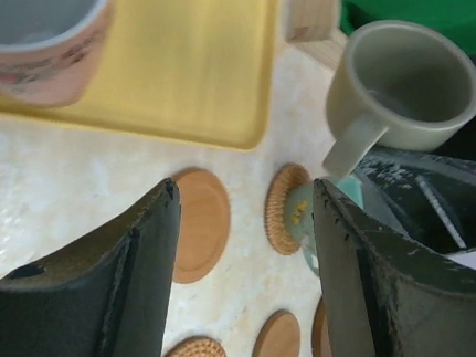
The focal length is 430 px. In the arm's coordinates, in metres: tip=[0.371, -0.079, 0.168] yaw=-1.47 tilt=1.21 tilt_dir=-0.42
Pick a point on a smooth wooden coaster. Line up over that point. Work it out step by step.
Smooth wooden coaster: at (205, 222)
Where the gripper would land: (35, 181)
Error right in the picture ~ 0.144 m
Error up in the picture ~ -0.038 m
Picture right, in the arm's axes = (cos(yaw), sin(yaw)) = (cos(-1.47), sin(-1.47)) = (0.101, -0.995)
Picture up, in the arm's axes = (-sin(yaw), cos(yaw)) = (0.995, 0.101)
Move = error right * picture right + error up * picture up = 0.144 * (0.101, -0.995) + (-0.038) * (0.995, 0.101) = (-0.023, -0.147) m
Target = tip + move = (0.371, -0.079) + (-0.023, -0.147) = (0.348, -0.226) m
Length of the move = sqrt((-0.023)**2 + (-0.147)**2) = 0.149 m
Already lined up (within 0.02 m)? 0.149 >= 0.02, so no
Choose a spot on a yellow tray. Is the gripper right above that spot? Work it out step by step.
Yellow tray: at (186, 72)
Where the gripper would land: (35, 181)
Error right in the picture ~ 0.114 m
Error up in the picture ~ 0.082 m
Picture right, in the arm's axes = (cos(yaw), sin(yaw)) = (cos(-1.47), sin(-1.47)) = (0.101, -0.995)
Picture up, in the arm's axes = (-sin(yaw), cos(yaw)) = (0.995, 0.101)
Move = error right * picture right + error up * picture up = 0.114 * (0.101, -0.995) + 0.082 * (0.995, 0.101) = (0.093, -0.105) m
Target = tip + move = (0.371, -0.079) + (0.093, -0.105) = (0.464, -0.184) m
Length of the move = sqrt(0.093**2 + (-0.105)**2) = 0.140 m
Lined up (within 0.02 m)? 0.140 >= 0.02, so no
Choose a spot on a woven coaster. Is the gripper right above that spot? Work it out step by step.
Woven coaster: at (294, 175)
Where the gripper would land: (35, 181)
Error right in the picture ~ 0.283 m
Error up in the picture ~ -0.001 m
Picture right, in the arm's axes = (cos(yaw), sin(yaw)) = (cos(-1.47), sin(-1.47)) = (0.101, -0.995)
Picture up, in the arm's axes = (-sin(yaw), cos(yaw)) = (0.995, 0.101)
Move = error right * picture right + error up * picture up = 0.283 * (0.101, -0.995) + (-0.001) * (0.995, 0.101) = (0.028, -0.282) m
Target = tip + move = (0.371, -0.079) + (0.028, -0.282) = (0.399, -0.361) m
Length of the move = sqrt(0.028**2 + (-0.282)**2) = 0.283 m
Lined up (within 0.02 m)? 0.283 >= 0.02, so no
